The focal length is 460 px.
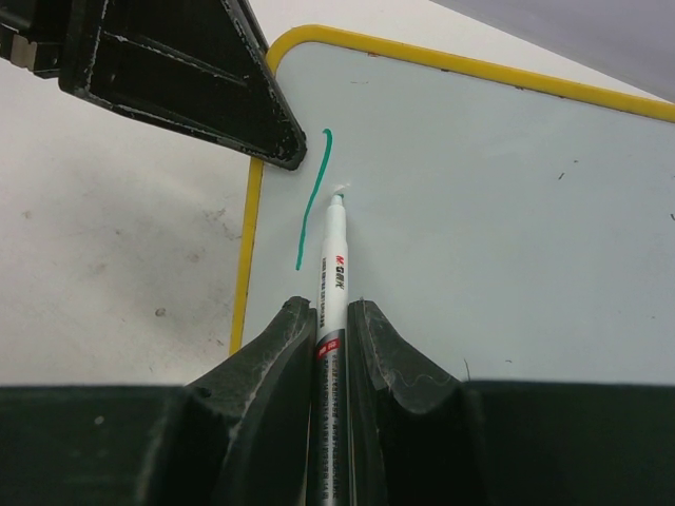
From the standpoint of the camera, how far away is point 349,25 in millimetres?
496

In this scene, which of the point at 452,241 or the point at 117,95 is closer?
the point at 117,95

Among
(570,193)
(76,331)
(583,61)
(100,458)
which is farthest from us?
(583,61)

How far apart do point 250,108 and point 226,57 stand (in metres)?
0.02

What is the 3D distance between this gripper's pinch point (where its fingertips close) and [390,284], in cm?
6.4

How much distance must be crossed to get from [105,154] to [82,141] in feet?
0.09

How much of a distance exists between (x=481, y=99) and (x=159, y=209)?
0.27m

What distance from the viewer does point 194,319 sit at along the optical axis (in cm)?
31.2

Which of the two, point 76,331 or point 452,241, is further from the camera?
point 76,331

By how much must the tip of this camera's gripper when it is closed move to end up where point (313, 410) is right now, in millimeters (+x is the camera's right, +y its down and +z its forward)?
(-4, 20, -40)

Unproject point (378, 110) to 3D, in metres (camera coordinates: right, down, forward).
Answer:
(0.016, -0.055, 0.175)

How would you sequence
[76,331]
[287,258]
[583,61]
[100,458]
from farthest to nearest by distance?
[583,61] → [76,331] → [287,258] → [100,458]

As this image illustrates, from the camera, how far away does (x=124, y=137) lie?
1.285ft

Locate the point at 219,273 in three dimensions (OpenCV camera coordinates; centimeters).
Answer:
(-8.5, 1.5, 33.1)

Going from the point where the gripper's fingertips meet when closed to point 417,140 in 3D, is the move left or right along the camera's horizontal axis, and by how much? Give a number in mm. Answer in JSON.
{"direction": "right", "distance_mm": 33}

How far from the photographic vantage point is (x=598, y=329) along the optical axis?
0.20 metres

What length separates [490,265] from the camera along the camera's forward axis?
197 mm

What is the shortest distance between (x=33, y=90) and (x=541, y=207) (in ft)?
1.47

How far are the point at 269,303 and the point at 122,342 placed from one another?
0.14m

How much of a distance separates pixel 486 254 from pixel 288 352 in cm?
12.7

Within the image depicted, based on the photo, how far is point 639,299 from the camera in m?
0.19

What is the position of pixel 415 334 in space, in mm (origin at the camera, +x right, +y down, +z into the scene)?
(37, 39, 218)

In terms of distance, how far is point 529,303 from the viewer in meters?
0.20

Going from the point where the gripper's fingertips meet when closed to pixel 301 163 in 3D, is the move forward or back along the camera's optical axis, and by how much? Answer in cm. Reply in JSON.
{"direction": "forward", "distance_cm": 3.7}

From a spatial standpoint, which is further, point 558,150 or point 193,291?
point 193,291

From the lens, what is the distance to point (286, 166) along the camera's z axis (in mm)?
184

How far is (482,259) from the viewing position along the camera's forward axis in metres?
0.20
